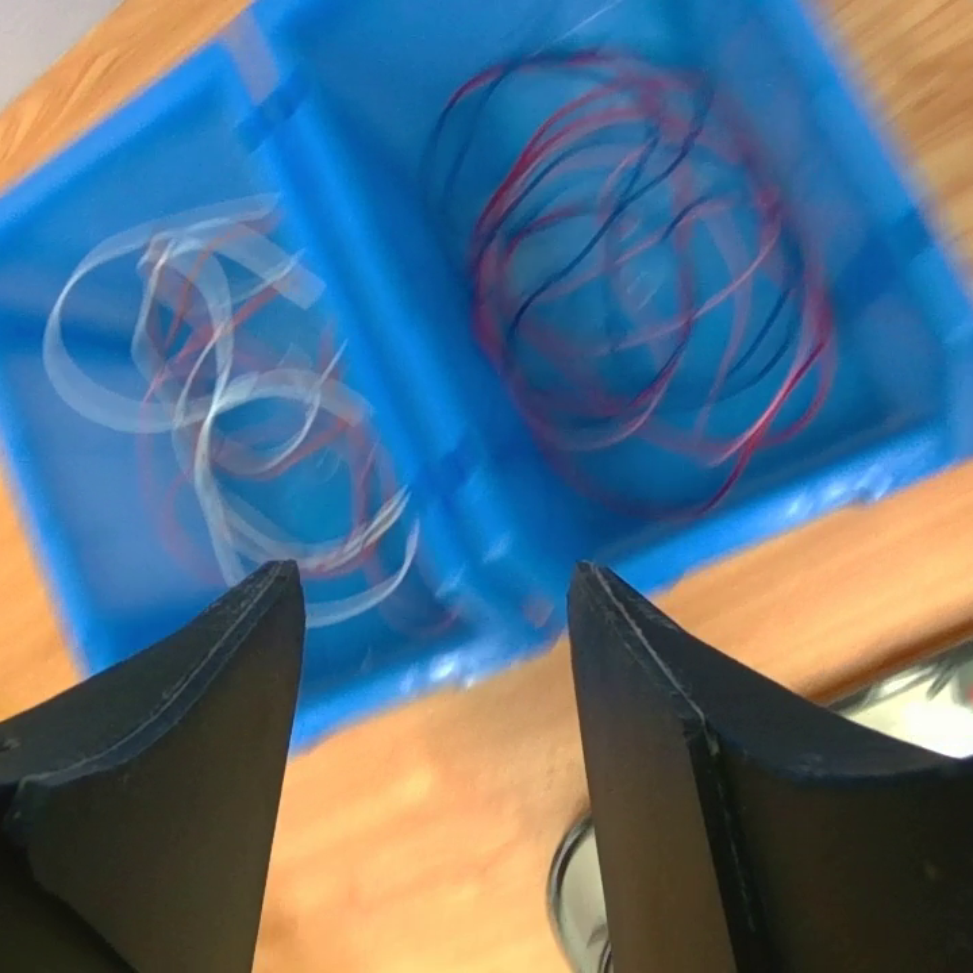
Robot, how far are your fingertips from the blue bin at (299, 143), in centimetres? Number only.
19.5
